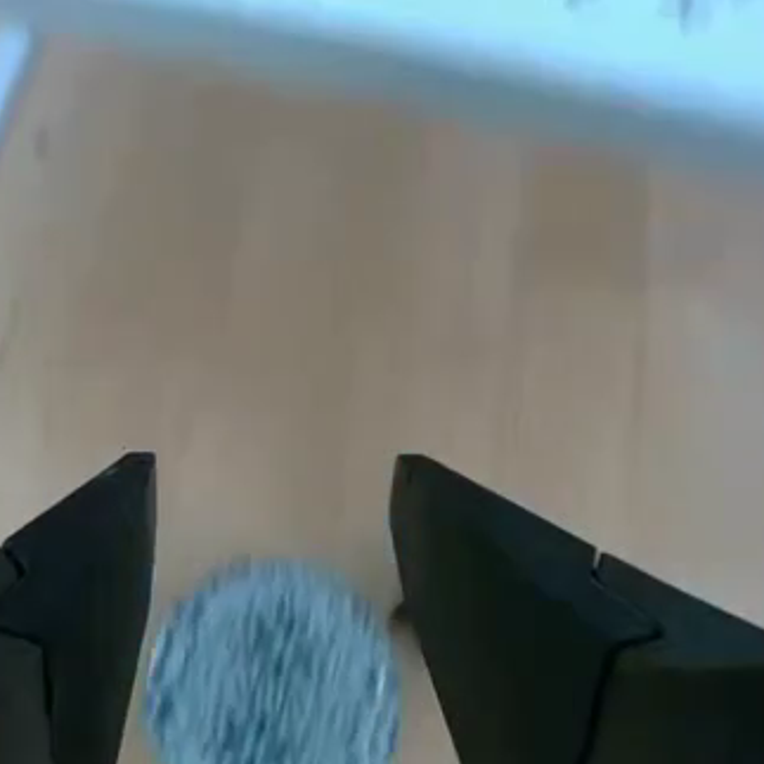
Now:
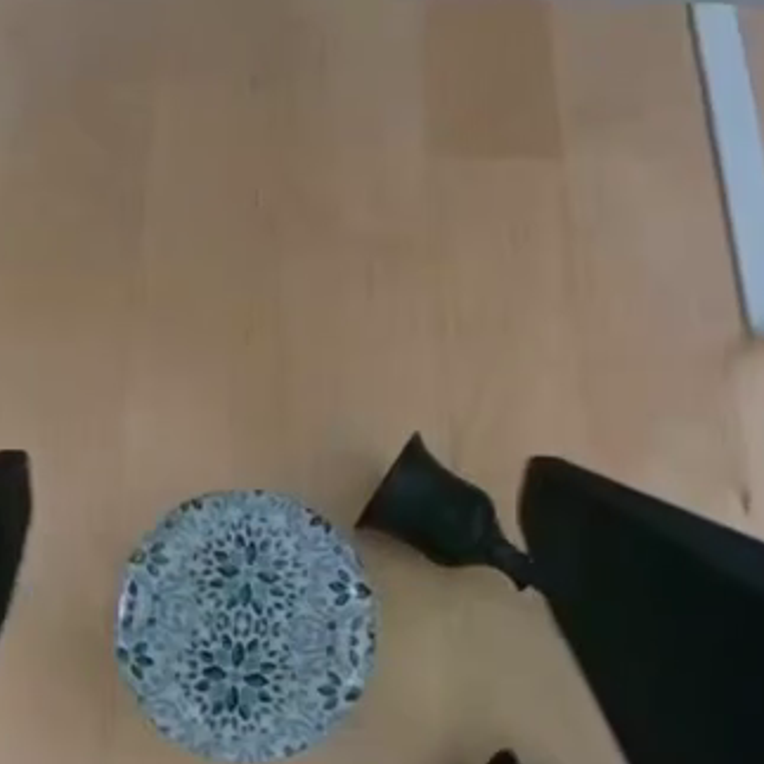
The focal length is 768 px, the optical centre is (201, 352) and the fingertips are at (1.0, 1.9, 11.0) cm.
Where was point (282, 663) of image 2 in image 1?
[302, 745]
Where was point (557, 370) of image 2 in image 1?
[611, 492]
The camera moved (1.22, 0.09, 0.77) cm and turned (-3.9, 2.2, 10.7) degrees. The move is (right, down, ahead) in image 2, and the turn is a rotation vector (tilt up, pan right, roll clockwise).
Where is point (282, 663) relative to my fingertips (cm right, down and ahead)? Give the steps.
Match in image 1: (302, 745)
Lens distortion: small
Corrected for the turn = (302, 745) rotated by (3.9, -2.2, -10.7) degrees = (333, 658)
Parallax in x = 333 − 282 = 51 px
Pixels from centre = 333 − 201 = 132 px
Depth = (focal length × move right − pixels from centre × move ahead) ÷ parallax = (768 × 1.22 − 132 × 0.77) ÷ 51 = (936.96 − 101.64) ÷ 51 = 835.32 ÷ 51 = 16.4 cm
Right of the camera = (x − centre x) × depth ÷ focal length = (282 − 201) × 16.4 ÷ 768 = 1.7 cm
Down from the camera = (y − centre y) × depth ÷ focal length = (663 − 352) × 16.4 ÷ 768 = 6.6 cm
Offset = (right, down, depth) − fingertips = (1.7, 6.6, 16.4) − (1.0, 1.9, 11.0) = (0.7, 4.7, 5.4) cm
Is that point where the fingertips would close? no
